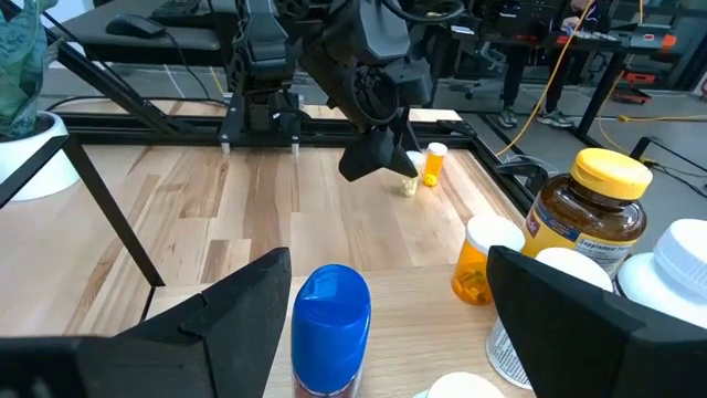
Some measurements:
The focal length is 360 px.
in the image, relative to the blue-capped bottle seen at 331,327, is the amber bottle seen at 586,216 left or right?
1: right 2: left

1

Camera-relative depth: does the amber bottle seen at 586,216 move closer or farther to get to the blue-capped bottle seen at 331,327?
1: farther 2: closer

2

To head to the blue-capped bottle seen at 331,327, should the amber bottle seen at 586,216 move down or up in the image?
1: down 2: up

1

